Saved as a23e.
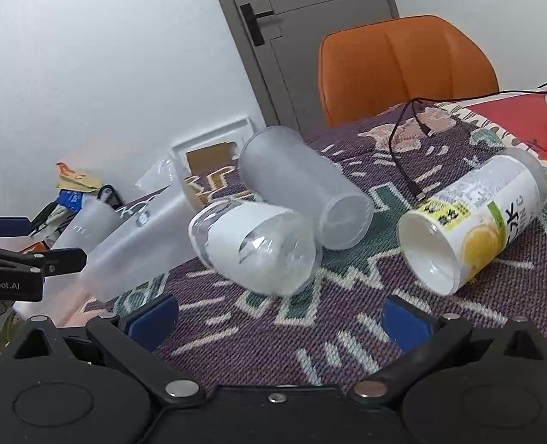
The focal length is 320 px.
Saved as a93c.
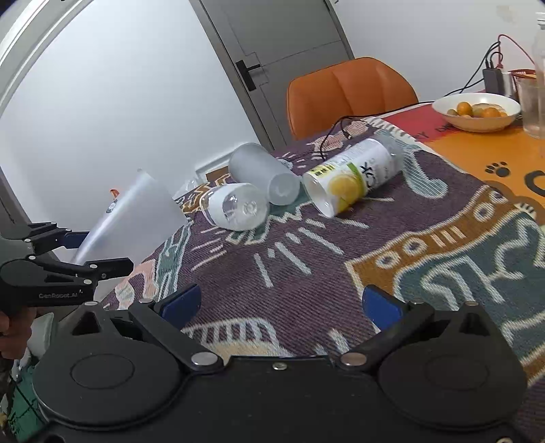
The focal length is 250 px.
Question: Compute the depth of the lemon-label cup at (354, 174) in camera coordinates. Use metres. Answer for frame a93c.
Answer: 0.280

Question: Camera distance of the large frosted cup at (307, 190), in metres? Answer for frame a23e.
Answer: 0.268

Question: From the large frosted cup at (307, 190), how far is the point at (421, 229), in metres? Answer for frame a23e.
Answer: 0.108

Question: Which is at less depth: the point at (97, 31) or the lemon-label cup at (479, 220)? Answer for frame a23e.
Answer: lemon-label cup at (479, 220)

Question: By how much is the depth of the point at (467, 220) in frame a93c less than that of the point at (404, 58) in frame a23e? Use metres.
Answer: 0.486

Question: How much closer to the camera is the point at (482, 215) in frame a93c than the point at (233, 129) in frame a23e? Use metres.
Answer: 1.482

